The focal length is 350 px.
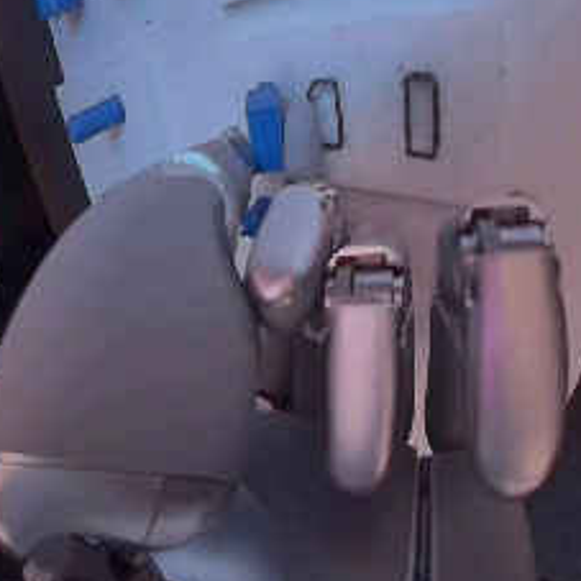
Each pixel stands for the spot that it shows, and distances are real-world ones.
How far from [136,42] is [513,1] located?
0.625 feet

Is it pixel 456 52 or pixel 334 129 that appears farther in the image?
pixel 334 129

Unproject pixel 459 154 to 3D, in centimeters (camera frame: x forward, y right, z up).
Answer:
(10.8, 5.9, 3.4)

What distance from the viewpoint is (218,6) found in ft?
0.427

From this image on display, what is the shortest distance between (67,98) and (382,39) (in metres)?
0.248

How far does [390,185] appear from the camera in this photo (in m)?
0.128

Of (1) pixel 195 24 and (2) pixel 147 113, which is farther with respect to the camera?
(2) pixel 147 113

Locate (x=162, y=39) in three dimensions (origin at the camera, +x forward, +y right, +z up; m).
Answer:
(0.157, -0.068, 0.108)

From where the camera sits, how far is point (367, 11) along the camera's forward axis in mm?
103

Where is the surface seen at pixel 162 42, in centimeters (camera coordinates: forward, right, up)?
(15.8, -6.8, 10.7)

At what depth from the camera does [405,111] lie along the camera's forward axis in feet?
0.360

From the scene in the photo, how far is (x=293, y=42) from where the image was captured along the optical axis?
11.8 cm

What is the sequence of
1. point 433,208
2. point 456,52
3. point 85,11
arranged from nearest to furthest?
point 456,52
point 433,208
point 85,11

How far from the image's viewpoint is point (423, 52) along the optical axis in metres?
0.097

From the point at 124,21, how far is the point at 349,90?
0.149m

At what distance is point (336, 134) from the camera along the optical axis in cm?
12.7

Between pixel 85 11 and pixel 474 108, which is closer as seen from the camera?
pixel 474 108

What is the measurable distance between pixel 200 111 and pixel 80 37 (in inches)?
5.20

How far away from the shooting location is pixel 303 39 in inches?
4.52

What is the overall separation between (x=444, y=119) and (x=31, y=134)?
1.566 ft

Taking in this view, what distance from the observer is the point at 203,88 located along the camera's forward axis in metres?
0.158

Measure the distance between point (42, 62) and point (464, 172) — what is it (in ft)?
1.221

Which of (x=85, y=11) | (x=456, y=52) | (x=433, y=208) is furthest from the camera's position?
(x=85, y=11)
